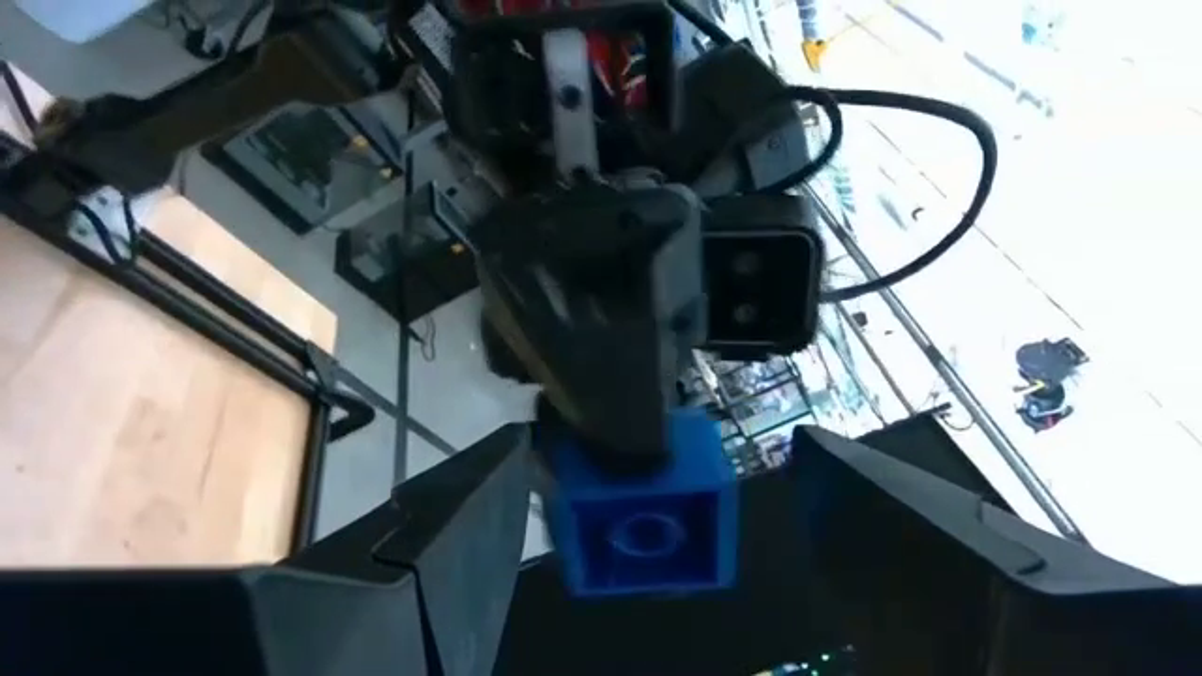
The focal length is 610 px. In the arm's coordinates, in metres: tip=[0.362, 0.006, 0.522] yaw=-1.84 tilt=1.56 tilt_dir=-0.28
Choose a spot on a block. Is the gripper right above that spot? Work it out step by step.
Block: pixel (639, 511)
Going straight down, the gripper lands at: (591, 485)
Error right in the image ≈ 0.011 m
Error up in the image ≈ 0.002 m
Image right, in the arm's axes = (cos(yaw), sin(yaw)) = (cos(-1.84), sin(-1.84)) = (-0.266, -0.964)
Image up, in the arm's axes = (-sin(yaw), cos(yaw)) = (0.964, -0.266)
Move = error right * image right + error up * image up = 0.011 * (-0.266, -0.964) + 0.002 * (0.964, -0.266) = (-0.001, -0.011) m
Target = tip + move = (0.362, 0.006) + (-0.001, -0.011) = (0.361, -0.005) m
Distance to move = sqrt((-0.001)^2 + (-0.011)^2) = 0.011 m
Lined up (within 0.02 m)? 0.011 < 0.02, so yes
